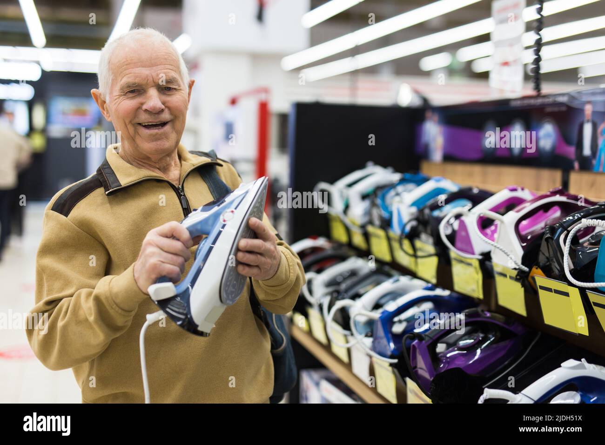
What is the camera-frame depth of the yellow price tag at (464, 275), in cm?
187.1
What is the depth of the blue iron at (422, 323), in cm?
203.1
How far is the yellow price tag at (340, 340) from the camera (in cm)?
239.5
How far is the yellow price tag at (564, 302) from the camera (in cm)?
142.2
